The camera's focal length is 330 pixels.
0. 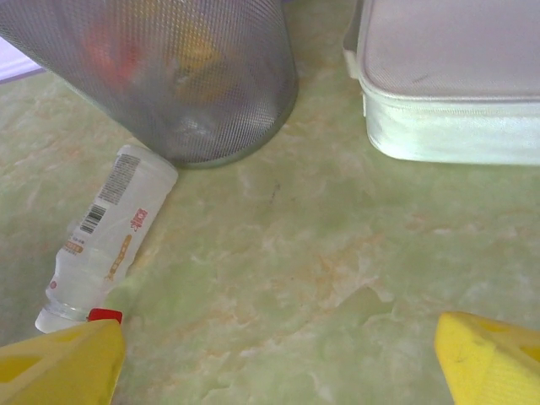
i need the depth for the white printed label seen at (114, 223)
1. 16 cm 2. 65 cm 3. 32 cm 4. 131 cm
3.
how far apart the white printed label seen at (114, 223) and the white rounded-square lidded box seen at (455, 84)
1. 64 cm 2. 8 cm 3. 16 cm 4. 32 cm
4.
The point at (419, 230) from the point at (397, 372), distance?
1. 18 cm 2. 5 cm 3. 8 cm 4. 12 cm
4.
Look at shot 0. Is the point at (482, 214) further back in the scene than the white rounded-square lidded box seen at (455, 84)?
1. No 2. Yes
2.
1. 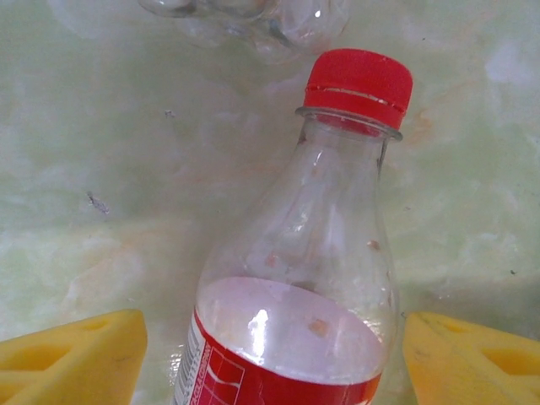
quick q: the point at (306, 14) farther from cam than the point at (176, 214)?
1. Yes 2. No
2.
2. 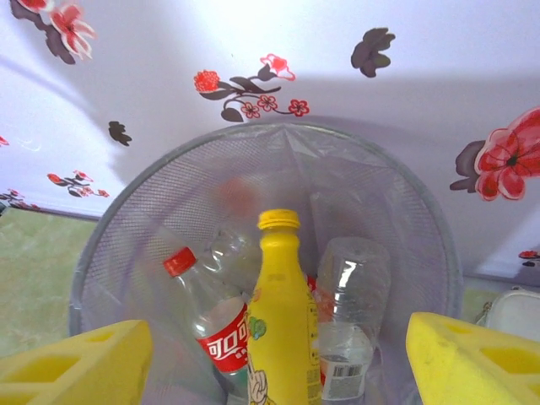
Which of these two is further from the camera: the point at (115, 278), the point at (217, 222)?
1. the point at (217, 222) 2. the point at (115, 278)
1.
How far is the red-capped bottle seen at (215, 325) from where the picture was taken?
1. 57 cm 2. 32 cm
2.
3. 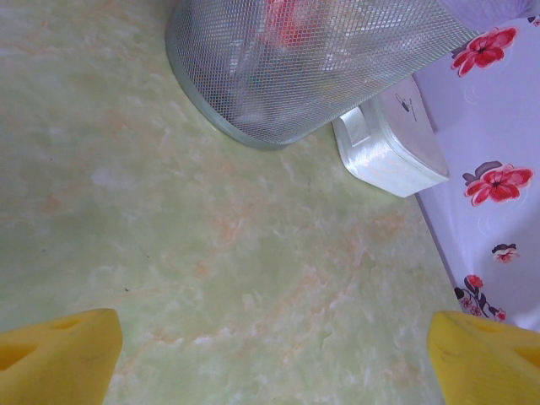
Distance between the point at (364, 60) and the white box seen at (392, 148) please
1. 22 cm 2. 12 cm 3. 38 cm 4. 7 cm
1.
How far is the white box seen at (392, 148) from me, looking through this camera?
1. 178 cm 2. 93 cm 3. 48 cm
3.
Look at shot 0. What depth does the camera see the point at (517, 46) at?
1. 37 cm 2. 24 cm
2.
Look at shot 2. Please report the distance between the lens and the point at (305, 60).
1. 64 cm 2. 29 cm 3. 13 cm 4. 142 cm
2.
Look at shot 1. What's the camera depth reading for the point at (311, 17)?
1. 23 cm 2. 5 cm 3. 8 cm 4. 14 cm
3.
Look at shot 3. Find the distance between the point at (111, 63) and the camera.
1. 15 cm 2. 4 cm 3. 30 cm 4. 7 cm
3.
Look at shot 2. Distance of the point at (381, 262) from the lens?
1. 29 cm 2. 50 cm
1.
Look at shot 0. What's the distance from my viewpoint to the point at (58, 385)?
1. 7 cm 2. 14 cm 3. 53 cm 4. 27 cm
1.
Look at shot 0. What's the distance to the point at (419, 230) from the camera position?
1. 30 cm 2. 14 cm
1.
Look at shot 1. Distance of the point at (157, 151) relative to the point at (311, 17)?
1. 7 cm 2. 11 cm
1.
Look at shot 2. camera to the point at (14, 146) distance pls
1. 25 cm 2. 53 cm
2.
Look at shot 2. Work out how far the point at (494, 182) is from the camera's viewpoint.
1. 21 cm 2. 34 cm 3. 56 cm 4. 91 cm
2.
